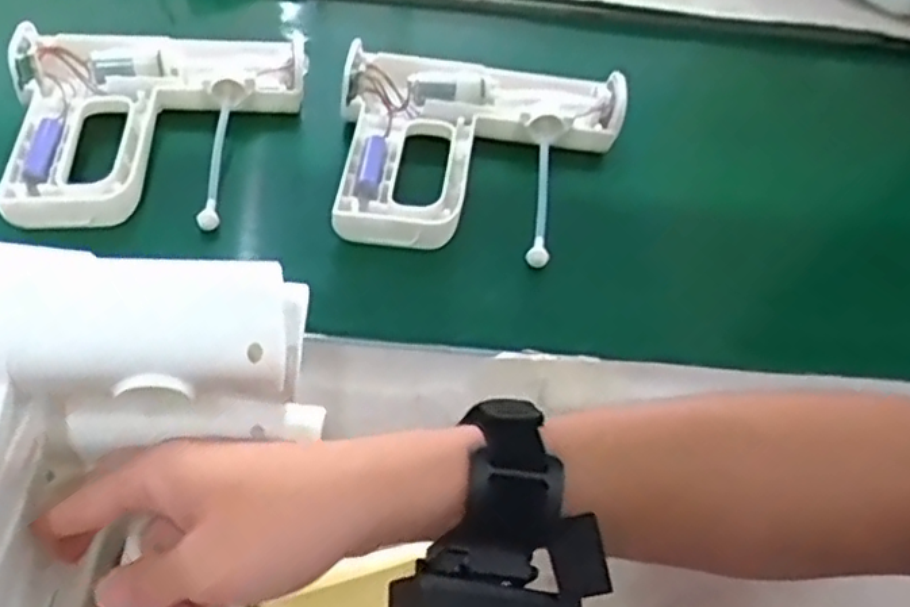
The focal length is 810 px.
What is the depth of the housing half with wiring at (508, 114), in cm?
60.0
